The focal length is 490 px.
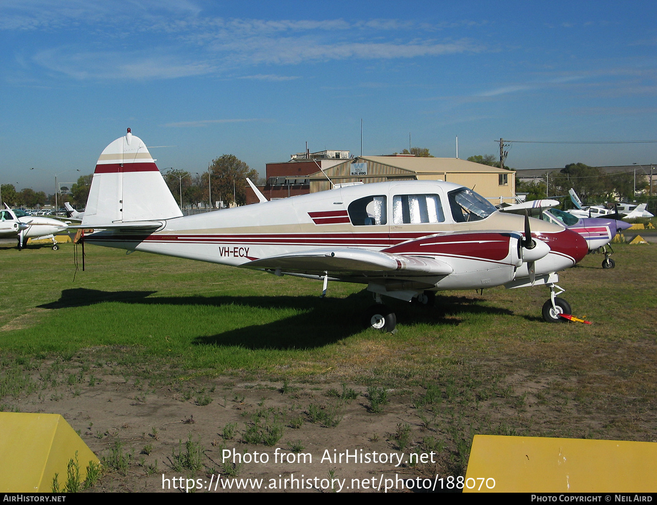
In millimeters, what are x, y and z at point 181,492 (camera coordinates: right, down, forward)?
(-1128, 1844, 3770)

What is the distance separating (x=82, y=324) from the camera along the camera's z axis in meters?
9.52

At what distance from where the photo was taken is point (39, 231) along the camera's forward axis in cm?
2641

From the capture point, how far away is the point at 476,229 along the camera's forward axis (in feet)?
27.9

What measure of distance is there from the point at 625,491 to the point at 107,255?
80.0 ft

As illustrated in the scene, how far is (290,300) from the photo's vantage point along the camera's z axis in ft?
37.7

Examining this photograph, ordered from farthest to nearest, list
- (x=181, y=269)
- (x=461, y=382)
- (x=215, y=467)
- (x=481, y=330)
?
(x=181, y=269) > (x=481, y=330) > (x=461, y=382) > (x=215, y=467)

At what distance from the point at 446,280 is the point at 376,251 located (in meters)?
1.36

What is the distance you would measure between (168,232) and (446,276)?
5818mm

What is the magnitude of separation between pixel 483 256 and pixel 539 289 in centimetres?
569

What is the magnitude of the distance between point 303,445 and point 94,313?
7.58m

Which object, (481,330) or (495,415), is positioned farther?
(481,330)

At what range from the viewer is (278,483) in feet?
12.7

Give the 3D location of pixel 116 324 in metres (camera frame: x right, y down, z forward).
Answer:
(-4.09, 1.38, 9.47)

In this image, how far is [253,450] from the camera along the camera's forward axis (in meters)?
4.45

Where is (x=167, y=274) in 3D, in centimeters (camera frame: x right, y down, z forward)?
(-548, 74, 1669)

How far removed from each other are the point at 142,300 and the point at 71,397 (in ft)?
19.9

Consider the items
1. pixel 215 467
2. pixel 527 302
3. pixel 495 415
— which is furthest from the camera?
pixel 527 302

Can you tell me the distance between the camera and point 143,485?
12.7 feet

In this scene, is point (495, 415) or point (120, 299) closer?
point (495, 415)

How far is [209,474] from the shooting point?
402 centimetres

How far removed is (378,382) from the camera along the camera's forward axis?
20.6ft

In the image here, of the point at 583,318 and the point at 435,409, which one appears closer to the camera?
the point at 435,409
